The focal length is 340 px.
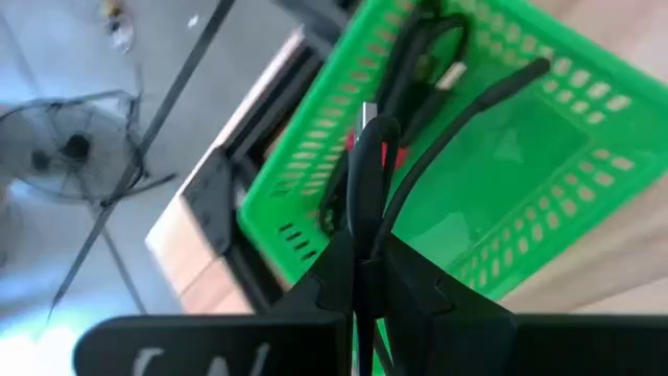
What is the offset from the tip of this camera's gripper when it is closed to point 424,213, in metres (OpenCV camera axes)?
(0.039, -0.006, 0.082)

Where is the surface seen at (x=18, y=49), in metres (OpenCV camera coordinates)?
(-2.369, -1.051, 2.494)

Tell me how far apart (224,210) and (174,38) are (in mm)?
1654

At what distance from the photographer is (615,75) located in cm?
10.3

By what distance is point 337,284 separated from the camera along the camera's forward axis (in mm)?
70

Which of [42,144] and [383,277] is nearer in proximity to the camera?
[383,277]

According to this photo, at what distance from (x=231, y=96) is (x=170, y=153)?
523 mm

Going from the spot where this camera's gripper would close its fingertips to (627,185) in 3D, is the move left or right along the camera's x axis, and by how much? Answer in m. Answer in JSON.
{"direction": "right", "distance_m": 0.081}

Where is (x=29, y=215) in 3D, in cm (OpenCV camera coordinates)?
(-262.5, 21.1, 285.7)

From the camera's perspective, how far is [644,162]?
0.105 m

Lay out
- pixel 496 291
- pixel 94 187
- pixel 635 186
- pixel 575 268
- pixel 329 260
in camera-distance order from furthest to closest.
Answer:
pixel 94 187 → pixel 575 268 → pixel 496 291 → pixel 635 186 → pixel 329 260

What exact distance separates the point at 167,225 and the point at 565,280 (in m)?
0.317

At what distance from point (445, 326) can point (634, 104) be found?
0.349 feet

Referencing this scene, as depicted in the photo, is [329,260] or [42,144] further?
[42,144]

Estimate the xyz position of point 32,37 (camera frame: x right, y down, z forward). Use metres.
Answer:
(-2.124, -1.075, 2.341)

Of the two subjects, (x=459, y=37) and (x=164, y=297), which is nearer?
(x=459, y=37)

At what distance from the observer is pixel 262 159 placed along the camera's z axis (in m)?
0.237

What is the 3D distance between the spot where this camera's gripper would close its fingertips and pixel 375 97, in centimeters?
8.7

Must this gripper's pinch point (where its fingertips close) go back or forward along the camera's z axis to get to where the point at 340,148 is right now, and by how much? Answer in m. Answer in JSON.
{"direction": "forward", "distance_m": 0.080}

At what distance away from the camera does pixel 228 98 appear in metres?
1.431

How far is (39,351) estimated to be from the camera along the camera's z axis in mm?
2970

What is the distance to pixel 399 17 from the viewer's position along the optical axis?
0.144 metres

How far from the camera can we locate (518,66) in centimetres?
14.8

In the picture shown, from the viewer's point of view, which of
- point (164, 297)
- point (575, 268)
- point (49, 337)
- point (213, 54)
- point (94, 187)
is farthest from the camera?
point (49, 337)

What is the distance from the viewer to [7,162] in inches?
56.95

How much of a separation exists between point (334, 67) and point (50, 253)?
3507mm

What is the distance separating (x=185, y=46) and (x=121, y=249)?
4.386ft
